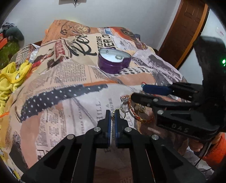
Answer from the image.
By my estimate, the spot at (110, 29) is sixty-five centimetres from the camera.
The depth of the purple heart-shaped tin located at (113, 62) is twenty centimetres.
For the spot at (141, 110) versus the spot at (137, 32), closer to the camera is the spot at (141, 110).
The spot at (131, 80) has a depth from the camera of twenty-one centimetres.
Out of the spot at (184, 76) and the spot at (43, 67), the one further from the camera is the spot at (184, 76).
The spot at (86, 135) is at a depth of seven centimetres.
The 3D distance between the purple heart-shaped tin located at (113, 62) and the spot at (184, 76) comes to one hundred twenty-five centimetres.
